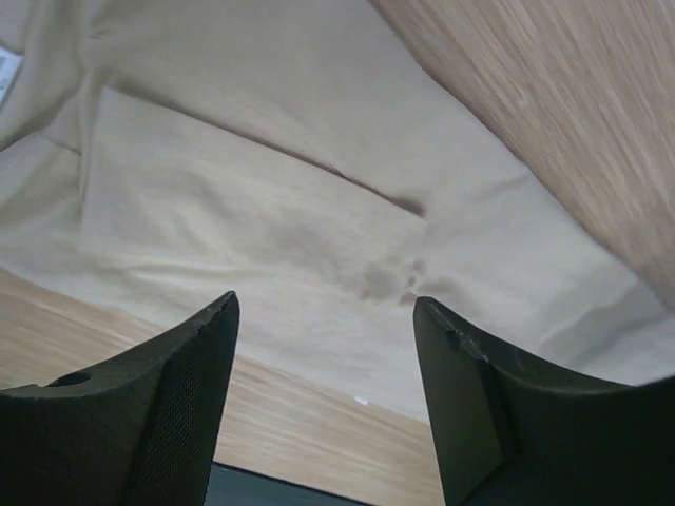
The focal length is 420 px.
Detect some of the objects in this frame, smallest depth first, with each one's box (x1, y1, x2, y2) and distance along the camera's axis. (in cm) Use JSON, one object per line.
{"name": "beige cloth", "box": [0, 0, 675, 417], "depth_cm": 20.6}
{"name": "beige cloth", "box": [373, 0, 675, 307], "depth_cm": 23.2}

